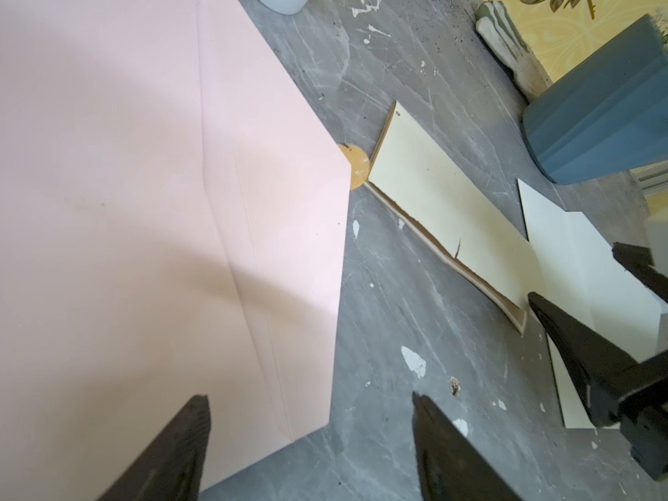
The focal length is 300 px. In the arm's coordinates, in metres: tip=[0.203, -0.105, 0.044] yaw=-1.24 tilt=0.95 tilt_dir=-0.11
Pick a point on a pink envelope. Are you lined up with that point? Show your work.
Pink envelope: pixel (125, 171)
Going straight down, the gripper lands at: (258, 399)
Offset right in the image ~ -0.065 m
Offset up in the image ~ 0.082 m
Image right, in the arm's axes = (cos(yaw), sin(yaw)) = (cos(-1.24), sin(-1.24)) = (0.325, -0.946)
Image up, in the arm's axes = (-sin(yaw), cos(yaw)) = (0.946, 0.325)
Move = offset right * image right + offset up * image up = -0.065 * (0.325, -0.946) + 0.082 * (0.946, 0.325) = (0.056, 0.088) m
New position = tip + move = (0.203, -0.105) + (0.056, 0.088) = (0.259, -0.017) m
Distance to move = sqrt(0.056**2 + 0.088**2) = 0.104 m
Lined up (within 0.02 m)? 0.104 >= 0.02, so no
